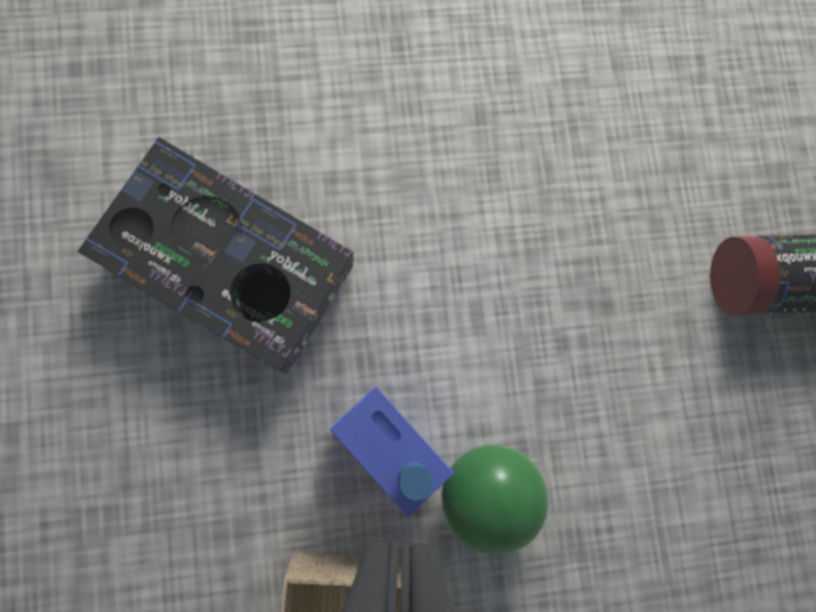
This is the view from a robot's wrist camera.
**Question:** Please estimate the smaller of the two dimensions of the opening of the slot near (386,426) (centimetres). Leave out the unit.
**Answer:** 0.7

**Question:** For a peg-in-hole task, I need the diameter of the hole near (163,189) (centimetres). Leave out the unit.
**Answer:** 0.8

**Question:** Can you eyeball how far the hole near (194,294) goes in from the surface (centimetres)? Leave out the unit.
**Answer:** 0.5

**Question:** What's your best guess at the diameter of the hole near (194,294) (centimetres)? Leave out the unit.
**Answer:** 1.2

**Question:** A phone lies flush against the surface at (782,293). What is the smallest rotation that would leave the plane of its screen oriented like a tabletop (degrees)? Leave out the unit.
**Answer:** 38

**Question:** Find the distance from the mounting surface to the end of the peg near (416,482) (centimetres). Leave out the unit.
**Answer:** 1.9

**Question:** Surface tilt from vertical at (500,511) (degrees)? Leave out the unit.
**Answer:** 81

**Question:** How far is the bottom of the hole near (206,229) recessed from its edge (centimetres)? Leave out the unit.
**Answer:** 0.4

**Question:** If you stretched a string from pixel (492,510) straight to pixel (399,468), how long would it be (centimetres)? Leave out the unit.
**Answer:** 6.0

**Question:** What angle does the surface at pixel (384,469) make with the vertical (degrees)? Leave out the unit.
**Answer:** 90

